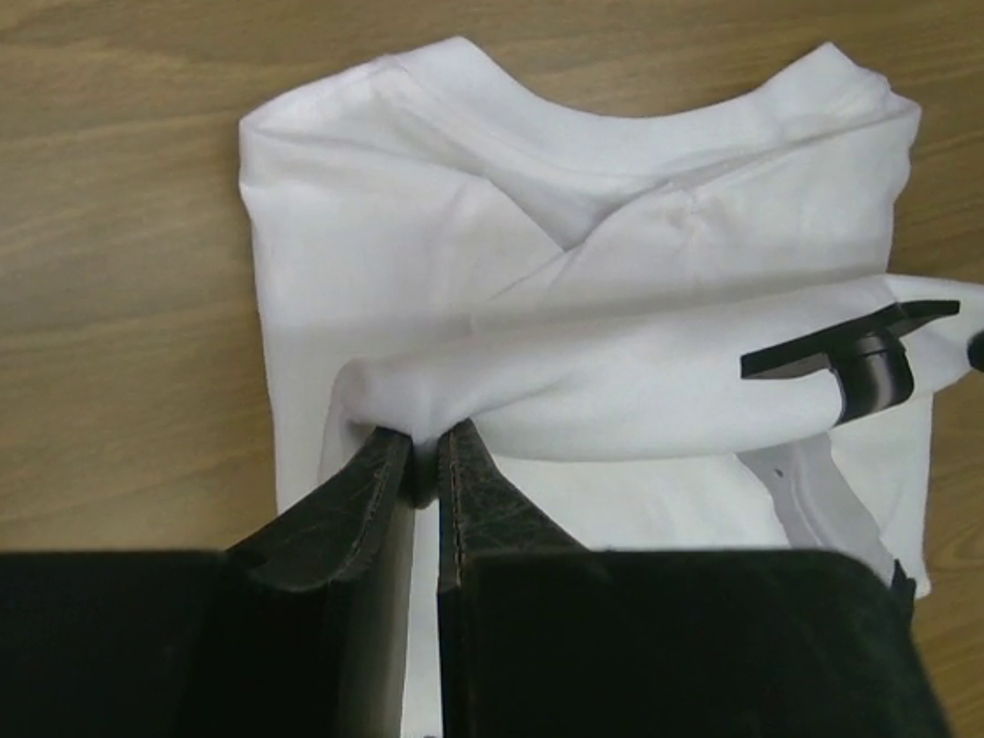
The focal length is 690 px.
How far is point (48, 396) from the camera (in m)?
0.21
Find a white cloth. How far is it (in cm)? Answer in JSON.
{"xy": [524, 266], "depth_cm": 23.7}
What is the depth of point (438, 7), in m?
0.22
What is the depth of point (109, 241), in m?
0.21
